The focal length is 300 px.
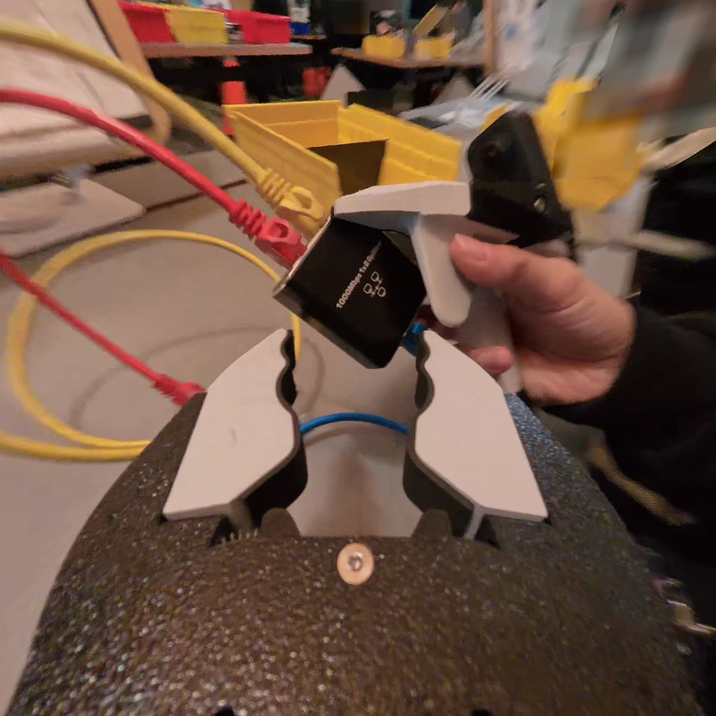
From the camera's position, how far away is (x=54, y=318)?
0.902 feet

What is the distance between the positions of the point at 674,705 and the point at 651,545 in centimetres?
29.5

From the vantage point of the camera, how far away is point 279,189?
0.379 feet

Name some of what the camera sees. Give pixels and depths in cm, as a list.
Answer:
- switch (351, 297): 12.3 cm

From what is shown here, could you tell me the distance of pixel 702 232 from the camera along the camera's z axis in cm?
77.0

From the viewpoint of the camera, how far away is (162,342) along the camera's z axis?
0.268 m

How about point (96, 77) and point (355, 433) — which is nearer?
point (355, 433)

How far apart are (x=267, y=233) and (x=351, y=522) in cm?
16.9

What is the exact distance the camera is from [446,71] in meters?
3.100

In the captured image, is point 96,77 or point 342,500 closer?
point 342,500

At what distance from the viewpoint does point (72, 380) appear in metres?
0.233

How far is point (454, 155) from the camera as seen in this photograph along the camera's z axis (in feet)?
1.354

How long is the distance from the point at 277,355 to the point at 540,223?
133 mm

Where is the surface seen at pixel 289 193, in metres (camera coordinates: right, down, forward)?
(-0.027, -0.064, 0.117)

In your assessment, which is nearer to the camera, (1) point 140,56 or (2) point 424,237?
(2) point 424,237

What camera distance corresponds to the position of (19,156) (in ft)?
0.878

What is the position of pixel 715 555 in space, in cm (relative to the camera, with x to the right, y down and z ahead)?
(27.1, 15.0, 22.8)

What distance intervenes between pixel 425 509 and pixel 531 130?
0.755 feet
